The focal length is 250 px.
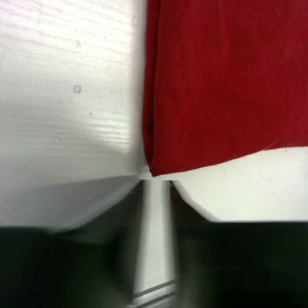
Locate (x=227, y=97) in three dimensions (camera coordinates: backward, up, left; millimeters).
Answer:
(-165, 37, -49)

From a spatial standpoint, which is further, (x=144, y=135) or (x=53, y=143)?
(x=144, y=135)

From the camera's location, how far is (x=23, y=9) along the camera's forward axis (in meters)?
0.103

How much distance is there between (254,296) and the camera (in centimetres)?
2.9

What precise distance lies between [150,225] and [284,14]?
6.65 inches

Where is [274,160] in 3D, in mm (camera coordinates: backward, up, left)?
(-223, -5, -110)

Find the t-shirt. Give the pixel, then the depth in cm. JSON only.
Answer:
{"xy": [247, 84], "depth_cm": 16.9}

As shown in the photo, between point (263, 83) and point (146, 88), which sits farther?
point (263, 83)

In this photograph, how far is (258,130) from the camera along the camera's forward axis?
189 mm

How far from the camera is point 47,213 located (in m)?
0.129

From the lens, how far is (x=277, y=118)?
19.5 cm

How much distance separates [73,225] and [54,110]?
6.3cm

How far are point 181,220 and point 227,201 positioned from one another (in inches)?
5.11

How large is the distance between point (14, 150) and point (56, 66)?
42 mm

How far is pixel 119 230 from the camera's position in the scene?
7.5 centimetres

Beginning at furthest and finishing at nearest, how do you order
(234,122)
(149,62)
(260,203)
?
1. (260,203)
2. (234,122)
3. (149,62)

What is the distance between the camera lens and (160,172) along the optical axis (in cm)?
15.4

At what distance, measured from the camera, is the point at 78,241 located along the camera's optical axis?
1.35 inches
